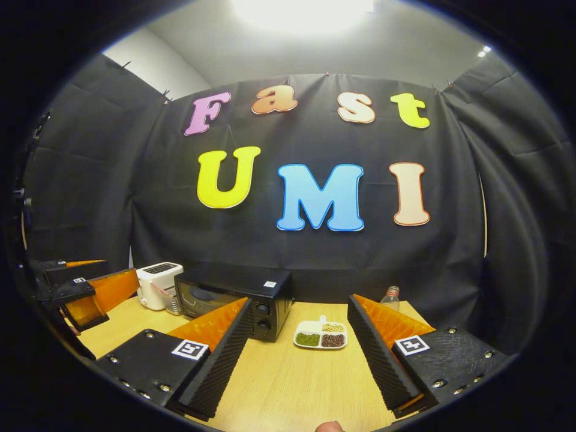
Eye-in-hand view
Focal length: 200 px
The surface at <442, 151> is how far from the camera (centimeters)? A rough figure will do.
62 cm.
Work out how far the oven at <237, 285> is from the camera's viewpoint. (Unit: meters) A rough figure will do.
0.48 m from the camera.
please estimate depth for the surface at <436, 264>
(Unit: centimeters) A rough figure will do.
60 cm or so.
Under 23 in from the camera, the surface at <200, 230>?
no
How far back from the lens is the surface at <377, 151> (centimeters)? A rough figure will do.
The surface at <377, 151> sits about 69 cm away.
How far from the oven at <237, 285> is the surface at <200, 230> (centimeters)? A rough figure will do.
About 45 cm apart.
